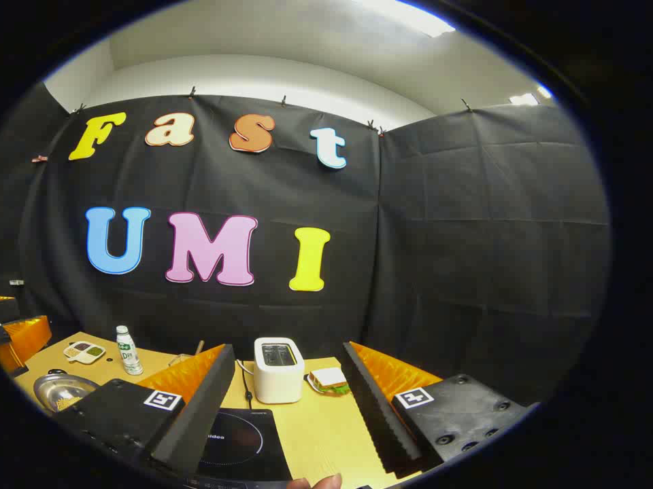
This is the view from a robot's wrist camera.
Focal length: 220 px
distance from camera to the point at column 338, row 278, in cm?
I'd estimate 104.7 cm.
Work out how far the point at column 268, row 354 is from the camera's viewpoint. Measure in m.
Close to 0.491 m.
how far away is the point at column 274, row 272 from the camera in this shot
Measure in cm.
Close to 90.6 cm.
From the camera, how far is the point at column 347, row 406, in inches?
About 17.1 in.
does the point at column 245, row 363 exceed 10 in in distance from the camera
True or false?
True
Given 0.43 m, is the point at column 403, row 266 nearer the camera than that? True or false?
False
